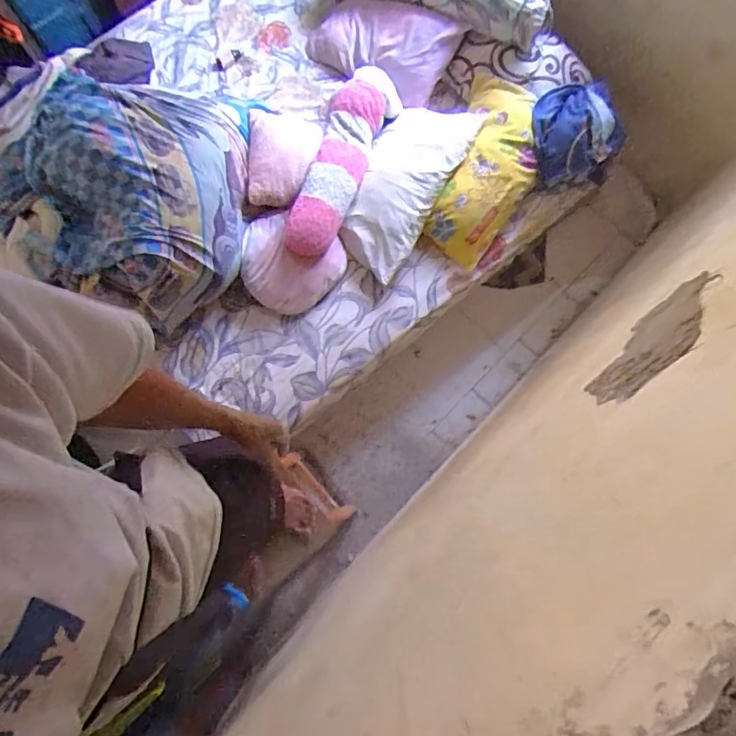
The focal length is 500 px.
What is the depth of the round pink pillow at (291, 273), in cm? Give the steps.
Opposite edges: (241, 263), (348, 263)
Real span ≈ 38.3 cm
Span in the image = 348 - 241 = 107 px
Depth = focal length · real span / span in the image = 500 · 38.3 / 107 = 179.0 cm
